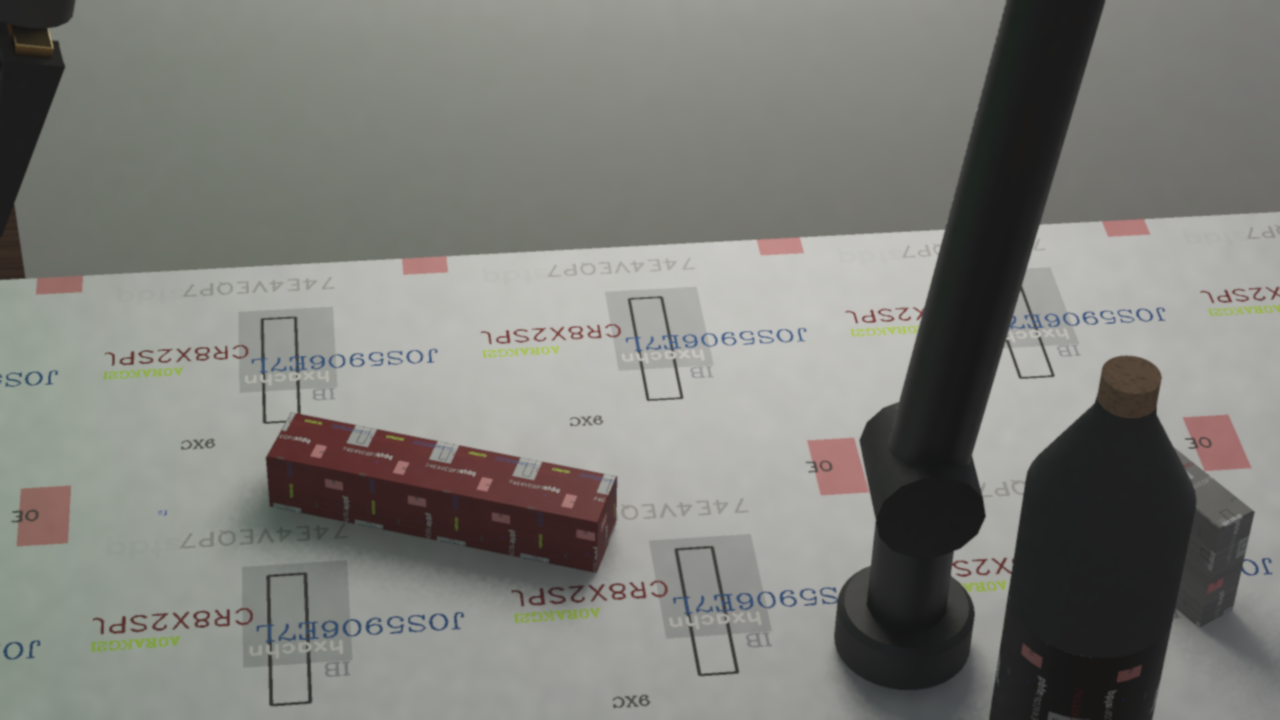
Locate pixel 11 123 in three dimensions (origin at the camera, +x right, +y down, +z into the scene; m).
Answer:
(-0.300, -0.113, 1.322)

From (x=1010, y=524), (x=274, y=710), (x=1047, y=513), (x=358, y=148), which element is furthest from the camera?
(x=358, y=148)

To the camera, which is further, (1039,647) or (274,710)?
(274,710)

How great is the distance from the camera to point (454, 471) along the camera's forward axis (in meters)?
1.710

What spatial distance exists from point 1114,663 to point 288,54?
3.136 feet

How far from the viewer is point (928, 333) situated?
1.497 metres

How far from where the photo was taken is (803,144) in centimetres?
225.8

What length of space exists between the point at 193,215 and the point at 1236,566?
946 millimetres

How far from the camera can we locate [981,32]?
86.96 inches

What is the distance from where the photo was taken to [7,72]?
129.9 cm

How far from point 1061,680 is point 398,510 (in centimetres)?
45.8

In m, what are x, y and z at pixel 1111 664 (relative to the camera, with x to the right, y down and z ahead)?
(0.246, 0.159, 1.447)

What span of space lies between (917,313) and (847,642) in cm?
34.8

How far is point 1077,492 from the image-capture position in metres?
1.396

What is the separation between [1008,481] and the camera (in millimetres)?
1780

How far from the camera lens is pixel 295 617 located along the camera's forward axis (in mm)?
1669

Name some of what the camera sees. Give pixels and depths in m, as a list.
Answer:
- box (442,491): 1.696 m
